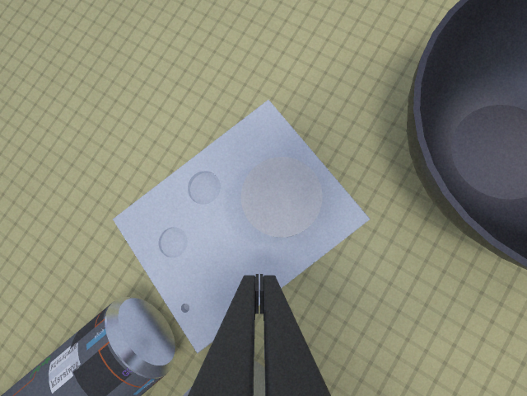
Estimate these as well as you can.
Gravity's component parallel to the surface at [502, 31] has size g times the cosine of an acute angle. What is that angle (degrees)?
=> 30
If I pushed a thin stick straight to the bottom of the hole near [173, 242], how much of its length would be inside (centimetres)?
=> 0.3
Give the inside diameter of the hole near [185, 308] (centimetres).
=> 0.6
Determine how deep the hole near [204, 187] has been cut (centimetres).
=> 0.5
